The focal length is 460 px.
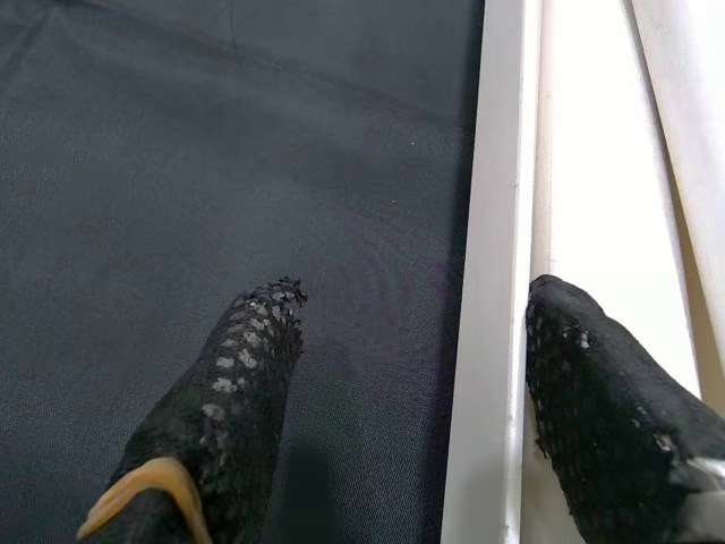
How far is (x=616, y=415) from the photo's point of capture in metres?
0.063

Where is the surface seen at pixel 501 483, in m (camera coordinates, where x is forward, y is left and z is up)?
(0.082, -0.025, -0.039)

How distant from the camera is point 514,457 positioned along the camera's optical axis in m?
0.083

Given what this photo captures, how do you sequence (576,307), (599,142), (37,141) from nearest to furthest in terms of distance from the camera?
(576,307)
(599,142)
(37,141)

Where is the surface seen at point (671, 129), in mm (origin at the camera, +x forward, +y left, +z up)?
(134, -91, 41)

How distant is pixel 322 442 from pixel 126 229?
0.109 metres

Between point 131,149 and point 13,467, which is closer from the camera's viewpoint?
point 13,467

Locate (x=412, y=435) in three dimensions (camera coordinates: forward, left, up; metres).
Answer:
(0.155, -0.017, -0.057)

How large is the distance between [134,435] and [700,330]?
126mm

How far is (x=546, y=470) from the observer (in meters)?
0.090

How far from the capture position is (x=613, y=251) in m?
0.115

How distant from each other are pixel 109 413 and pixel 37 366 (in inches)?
1.14

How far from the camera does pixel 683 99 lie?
13.4 cm

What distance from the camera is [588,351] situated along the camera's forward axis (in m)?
0.071

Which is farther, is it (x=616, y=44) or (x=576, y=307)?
(x=616, y=44)

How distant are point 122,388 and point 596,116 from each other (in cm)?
17.4

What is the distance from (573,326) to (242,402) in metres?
0.054

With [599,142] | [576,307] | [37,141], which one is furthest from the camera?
[37,141]

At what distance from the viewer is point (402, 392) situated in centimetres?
16.1

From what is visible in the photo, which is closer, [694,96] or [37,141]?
[694,96]

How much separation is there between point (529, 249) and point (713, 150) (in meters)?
0.072

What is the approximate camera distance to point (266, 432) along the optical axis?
7.0 centimetres

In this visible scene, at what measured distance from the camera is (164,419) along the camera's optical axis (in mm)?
61
